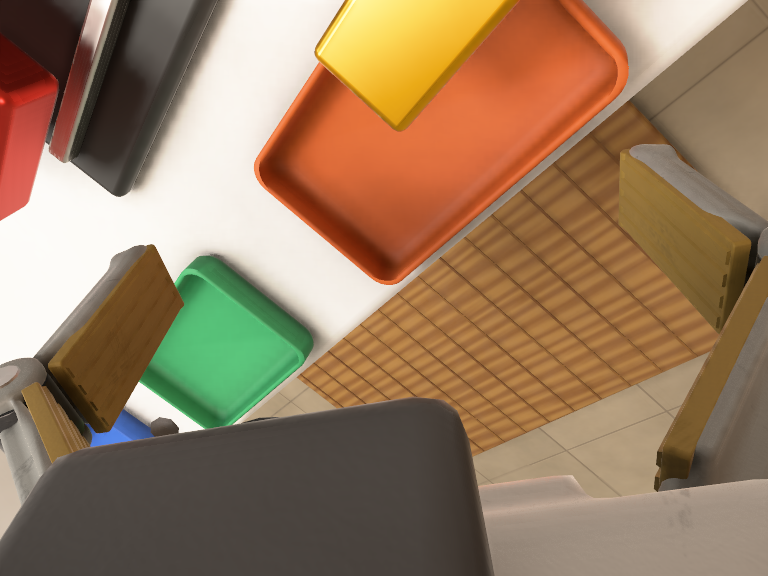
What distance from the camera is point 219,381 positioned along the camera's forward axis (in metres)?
0.36

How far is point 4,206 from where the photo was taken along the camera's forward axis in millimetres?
233

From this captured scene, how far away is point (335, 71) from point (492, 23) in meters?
0.04

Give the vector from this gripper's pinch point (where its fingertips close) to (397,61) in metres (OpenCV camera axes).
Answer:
(0.004, -0.042, -0.028)

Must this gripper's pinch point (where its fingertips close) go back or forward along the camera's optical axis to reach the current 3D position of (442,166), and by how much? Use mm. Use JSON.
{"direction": "forward", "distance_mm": 43}

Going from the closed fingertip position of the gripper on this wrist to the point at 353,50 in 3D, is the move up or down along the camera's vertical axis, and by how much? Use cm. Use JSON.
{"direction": "up", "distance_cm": 4.6}

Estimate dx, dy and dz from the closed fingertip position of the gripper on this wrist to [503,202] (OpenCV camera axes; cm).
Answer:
(4.9, -1.7, 5.1)

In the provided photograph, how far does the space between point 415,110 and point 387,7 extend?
27 millimetres

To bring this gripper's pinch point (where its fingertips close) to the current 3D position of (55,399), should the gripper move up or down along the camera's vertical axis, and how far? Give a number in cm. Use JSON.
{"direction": "down", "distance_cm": 4.4}

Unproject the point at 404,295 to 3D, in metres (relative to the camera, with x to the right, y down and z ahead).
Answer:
(0.049, 0.018, 1.295)

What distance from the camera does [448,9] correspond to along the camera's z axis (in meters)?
0.13

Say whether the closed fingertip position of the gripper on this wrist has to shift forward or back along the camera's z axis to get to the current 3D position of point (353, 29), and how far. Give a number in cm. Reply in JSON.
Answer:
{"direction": "back", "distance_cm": 3.0}

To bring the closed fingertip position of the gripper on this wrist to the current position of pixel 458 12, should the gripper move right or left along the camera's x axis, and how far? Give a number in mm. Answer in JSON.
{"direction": "right", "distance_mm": 18}

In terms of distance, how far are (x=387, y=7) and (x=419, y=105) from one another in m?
0.03

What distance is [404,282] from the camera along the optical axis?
0.26m

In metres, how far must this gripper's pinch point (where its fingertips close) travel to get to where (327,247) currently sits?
0.09

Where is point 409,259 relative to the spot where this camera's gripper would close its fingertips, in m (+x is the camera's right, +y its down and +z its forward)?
(0.011, 0.005, 0.067)

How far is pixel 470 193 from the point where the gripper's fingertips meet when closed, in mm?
60

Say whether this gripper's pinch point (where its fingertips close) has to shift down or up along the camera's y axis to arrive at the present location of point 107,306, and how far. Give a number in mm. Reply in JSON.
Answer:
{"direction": "down", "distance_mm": 23}

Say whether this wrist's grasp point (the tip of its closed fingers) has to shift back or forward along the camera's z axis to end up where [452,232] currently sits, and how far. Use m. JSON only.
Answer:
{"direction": "forward", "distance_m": 0.042}
